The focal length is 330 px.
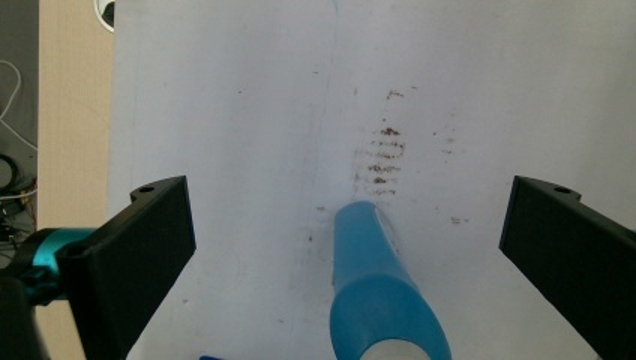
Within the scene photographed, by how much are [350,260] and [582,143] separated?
247 mm

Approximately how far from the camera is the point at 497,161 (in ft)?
0.953

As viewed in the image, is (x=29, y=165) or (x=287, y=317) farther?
(x=29, y=165)

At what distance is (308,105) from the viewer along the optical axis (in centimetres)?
29.4

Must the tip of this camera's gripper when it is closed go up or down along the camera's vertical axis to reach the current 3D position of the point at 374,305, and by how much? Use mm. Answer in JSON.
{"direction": "down", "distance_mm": 55}

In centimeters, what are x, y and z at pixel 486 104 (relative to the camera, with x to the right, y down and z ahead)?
(14.7, -6.6, 28.3)

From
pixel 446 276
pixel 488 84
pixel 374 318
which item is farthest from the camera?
pixel 446 276

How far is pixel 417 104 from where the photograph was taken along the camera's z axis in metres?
0.287

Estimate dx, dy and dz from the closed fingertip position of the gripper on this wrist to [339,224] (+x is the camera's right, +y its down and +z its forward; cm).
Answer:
(0.8, 3.4, 15.8)

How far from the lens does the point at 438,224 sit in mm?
304

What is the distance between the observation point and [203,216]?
12.59 inches

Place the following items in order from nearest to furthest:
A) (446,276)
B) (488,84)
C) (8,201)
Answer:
(488,84)
(446,276)
(8,201)

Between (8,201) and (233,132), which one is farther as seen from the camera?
(8,201)

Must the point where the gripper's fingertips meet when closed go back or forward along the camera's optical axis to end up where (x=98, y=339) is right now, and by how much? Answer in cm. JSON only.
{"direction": "back", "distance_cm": 5.1}

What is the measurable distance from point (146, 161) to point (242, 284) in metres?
0.154

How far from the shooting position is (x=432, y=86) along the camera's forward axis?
284 millimetres

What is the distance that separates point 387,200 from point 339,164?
56mm

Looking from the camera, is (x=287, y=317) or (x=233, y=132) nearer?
(x=233, y=132)

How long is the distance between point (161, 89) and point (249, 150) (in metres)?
0.100

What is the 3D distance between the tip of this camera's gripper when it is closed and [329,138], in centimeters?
19.1

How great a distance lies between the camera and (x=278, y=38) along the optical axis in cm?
28.7

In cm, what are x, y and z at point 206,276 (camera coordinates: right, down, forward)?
(-11.4, 9.8, 33.0)

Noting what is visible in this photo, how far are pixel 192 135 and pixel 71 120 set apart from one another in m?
0.131

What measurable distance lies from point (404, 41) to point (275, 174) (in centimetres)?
16.4

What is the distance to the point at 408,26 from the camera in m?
0.278

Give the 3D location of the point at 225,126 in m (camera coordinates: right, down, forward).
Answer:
(-0.086, -0.050, 0.303)

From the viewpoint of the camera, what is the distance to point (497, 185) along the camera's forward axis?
294 millimetres
